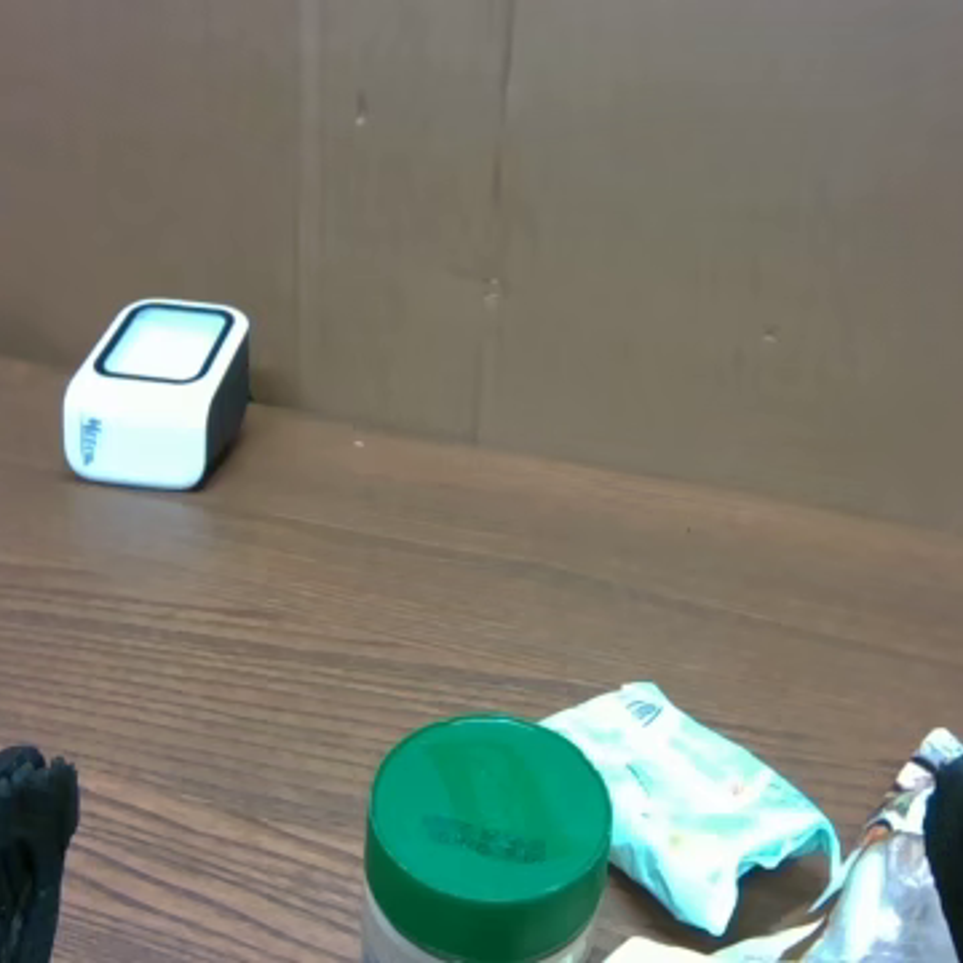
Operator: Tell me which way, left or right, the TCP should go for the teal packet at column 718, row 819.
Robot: right
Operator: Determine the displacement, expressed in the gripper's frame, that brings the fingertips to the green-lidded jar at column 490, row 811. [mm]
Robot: 7 mm to the left, 101 mm down, 97 mm forward
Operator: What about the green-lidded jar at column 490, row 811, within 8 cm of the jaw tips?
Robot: no
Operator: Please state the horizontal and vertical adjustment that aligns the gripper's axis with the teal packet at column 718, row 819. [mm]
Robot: 69 mm to the right, 162 mm down
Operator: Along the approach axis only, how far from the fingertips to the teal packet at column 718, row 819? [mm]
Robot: 153 mm
